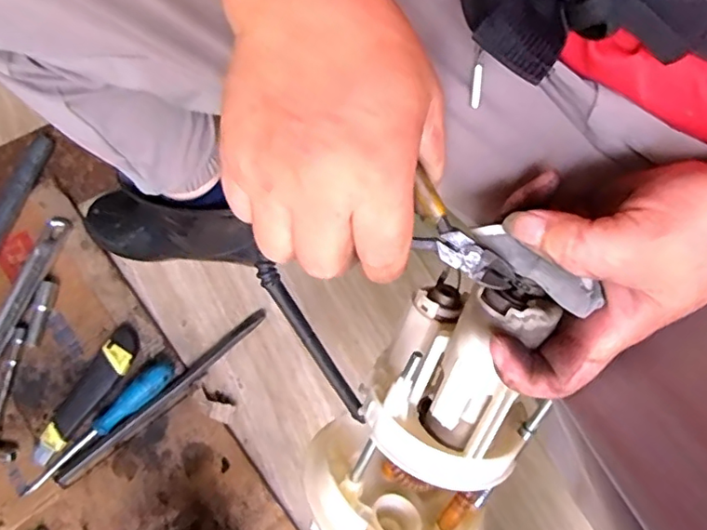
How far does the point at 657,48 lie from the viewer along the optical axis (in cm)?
24.1

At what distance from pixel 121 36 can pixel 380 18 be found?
0.577 ft

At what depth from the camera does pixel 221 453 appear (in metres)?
0.609

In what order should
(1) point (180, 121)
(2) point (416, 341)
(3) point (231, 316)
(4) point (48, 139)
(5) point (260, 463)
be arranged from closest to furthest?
(2) point (416, 341)
(1) point (180, 121)
(5) point (260, 463)
(3) point (231, 316)
(4) point (48, 139)

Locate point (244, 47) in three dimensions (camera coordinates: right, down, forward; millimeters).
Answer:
(-44, -87, 227)

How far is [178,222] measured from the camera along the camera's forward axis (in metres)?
0.642

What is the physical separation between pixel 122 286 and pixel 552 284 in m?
0.576

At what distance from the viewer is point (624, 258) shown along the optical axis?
227 millimetres

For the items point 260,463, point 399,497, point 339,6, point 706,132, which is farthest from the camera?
point 260,463

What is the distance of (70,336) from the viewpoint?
0.675 meters

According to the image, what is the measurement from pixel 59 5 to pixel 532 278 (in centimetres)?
27.9

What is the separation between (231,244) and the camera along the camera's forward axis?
63.4 cm

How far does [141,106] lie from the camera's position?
42.9 cm

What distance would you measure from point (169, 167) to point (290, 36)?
319 mm

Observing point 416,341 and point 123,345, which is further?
point 123,345

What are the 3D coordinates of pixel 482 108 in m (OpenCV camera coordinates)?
(0.067, -0.082, 0.297)

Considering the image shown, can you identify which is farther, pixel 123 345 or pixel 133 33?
pixel 123 345

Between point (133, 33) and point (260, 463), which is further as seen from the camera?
point (260, 463)

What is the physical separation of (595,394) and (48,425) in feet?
1.944

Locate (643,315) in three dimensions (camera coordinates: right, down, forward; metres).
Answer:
(0.120, 0.021, 0.235)

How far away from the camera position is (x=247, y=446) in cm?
61.4

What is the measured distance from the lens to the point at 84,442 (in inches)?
24.33

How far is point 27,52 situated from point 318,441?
0.963ft
